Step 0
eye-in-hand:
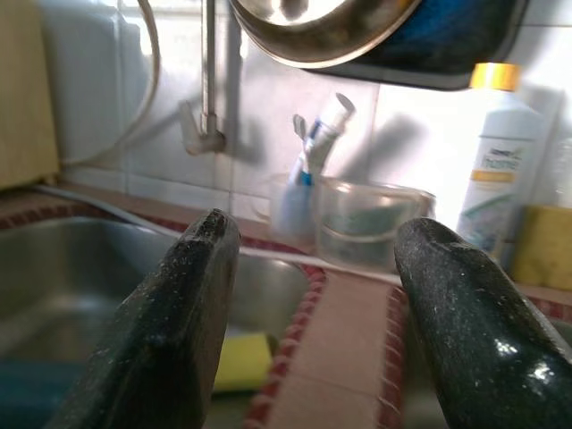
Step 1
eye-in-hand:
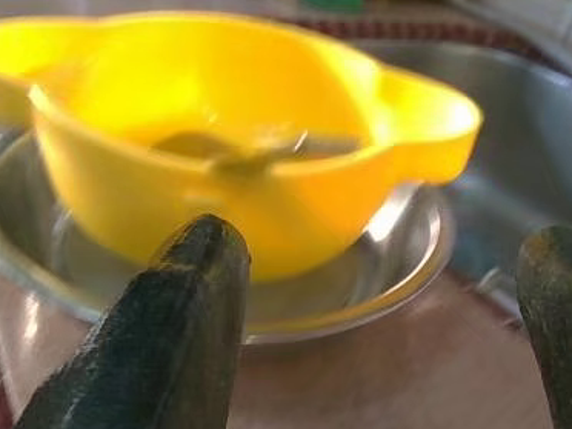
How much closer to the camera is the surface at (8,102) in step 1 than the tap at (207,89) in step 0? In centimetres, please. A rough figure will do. 32 centimeters
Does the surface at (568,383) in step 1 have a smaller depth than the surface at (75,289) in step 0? Yes
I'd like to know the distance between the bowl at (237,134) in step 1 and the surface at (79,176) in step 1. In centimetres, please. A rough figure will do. 9 centimeters
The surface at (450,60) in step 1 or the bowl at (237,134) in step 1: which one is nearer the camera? The bowl at (237,134) in step 1
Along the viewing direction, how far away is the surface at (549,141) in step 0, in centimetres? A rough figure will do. 42 centimeters
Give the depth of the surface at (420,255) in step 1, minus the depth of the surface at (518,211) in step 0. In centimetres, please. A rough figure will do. -26 centimeters
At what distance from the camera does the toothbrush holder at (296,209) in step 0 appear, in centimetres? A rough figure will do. 45 centimeters
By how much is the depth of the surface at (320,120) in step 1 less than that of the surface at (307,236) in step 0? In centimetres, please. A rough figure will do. 23 centimeters
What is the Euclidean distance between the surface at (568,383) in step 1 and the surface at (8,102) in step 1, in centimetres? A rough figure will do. 15 centimeters
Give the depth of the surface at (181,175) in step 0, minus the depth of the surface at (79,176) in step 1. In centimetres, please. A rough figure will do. 41 centimeters
